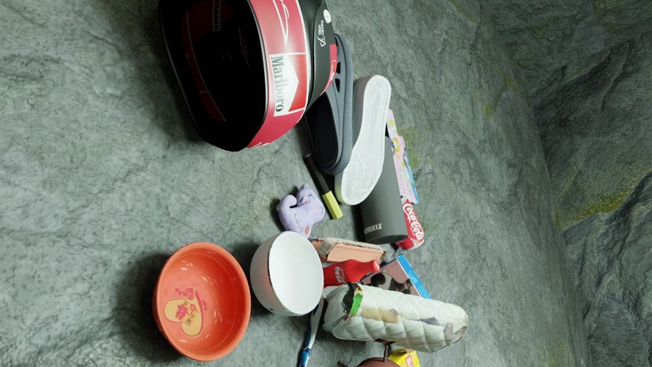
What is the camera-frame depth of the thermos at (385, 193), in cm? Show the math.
Edge pixels: (385, 136), (404, 239)
True size across the view ≈ 20.6 cm
Size in the image = √((404 − 385)² + (239 − 136)²) = 105 px
Focal length ≈ 470 px
Distance from the camera = focal length × true size / size in the image = 470 × 20.6 / 105 = 92.2 cm
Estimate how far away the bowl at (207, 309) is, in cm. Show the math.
Edge pixels: (201, 242), (201, 361)
True size across the view ≈ 13.5 cm
Size in the image = 361 − 242 = 119 px
Distance from the camera = focal length × true size / size in the image = 470 × 13.5 / 119 = 53.3 cm
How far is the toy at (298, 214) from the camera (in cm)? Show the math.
Edge pixels: (282, 198), (308, 238)
True size across the view ≈ 7.6 cm
Size in the image = √((308 − 282)² + (238 − 198)²) = 48 px
Distance from the camera = focal length × true size / size in the image = 470 × 7.6 / 48 = 74.4 cm
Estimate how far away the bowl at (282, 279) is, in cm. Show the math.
Edge pixels: (286, 231), (286, 316)
True size across the view ≈ 11.7 cm
Size in the image = 316 − 231 = 85 px
Distance from the camera = focal length × true size / size in the image = 470 × 11.7 / 85 = 64.7 cm
